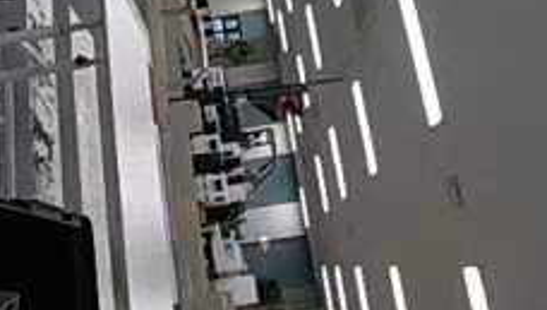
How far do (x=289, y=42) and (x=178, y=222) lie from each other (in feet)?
11.32

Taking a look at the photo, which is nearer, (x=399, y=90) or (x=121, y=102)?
(x=121, y=102)

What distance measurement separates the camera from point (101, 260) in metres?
3.39

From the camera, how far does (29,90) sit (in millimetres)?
2564

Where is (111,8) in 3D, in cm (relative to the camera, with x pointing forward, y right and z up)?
(146.6, -47.5, 42.9)

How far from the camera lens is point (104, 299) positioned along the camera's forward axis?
3.33 metres

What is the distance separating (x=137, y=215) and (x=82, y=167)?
202.2 cm

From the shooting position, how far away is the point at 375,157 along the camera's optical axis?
21.172 feet

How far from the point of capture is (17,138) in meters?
2.33

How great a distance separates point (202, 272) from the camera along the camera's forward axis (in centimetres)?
722.1

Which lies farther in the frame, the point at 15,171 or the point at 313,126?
the point at 313,126

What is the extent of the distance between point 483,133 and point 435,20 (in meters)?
1.02

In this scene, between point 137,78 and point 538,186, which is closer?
point 137,78

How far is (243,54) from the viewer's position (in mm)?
9013

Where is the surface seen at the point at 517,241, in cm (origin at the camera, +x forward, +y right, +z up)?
(352.7, 152.1, -54.6)

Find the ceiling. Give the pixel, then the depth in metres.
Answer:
(531,118), 3.138 metres

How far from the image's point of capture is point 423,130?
484.4 centimetres

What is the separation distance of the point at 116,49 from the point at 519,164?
2735 mm
